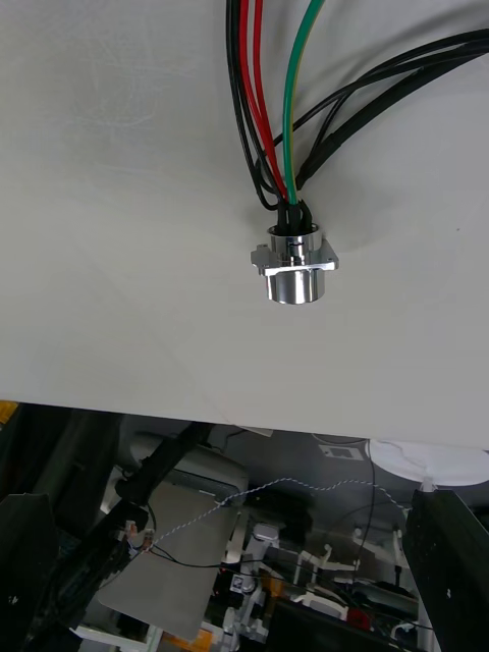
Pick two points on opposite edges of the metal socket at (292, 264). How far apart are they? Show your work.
Actual size ≈ 3.0 cm
Edges: (264, 278), (330, 246)
Size in the image = √((330 - 264)² + (278 - 246)²) = 73 px
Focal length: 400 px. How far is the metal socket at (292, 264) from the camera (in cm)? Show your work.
Depth = focal length · actual size / size in the image = 400 · 3.0 / 73 = 16.4 cm
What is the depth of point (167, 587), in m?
1.373
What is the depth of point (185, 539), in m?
1.430
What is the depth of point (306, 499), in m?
2.226
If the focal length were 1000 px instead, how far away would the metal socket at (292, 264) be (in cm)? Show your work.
Depth = focal length · actual size / size in the image = 1000 · 3.0 / 73 = 41.1 cm
